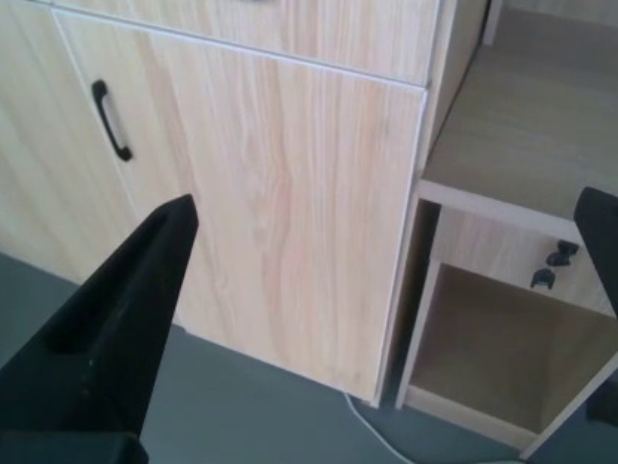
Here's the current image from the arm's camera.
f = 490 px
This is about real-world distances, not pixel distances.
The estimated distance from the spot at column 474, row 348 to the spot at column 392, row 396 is 21 cm.
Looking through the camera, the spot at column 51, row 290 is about 126 cm away.
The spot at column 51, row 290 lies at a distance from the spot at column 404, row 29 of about 117 cm.
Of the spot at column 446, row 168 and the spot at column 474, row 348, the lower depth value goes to the spot at column 446, row 168.
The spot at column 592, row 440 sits 98 cm from the camera.
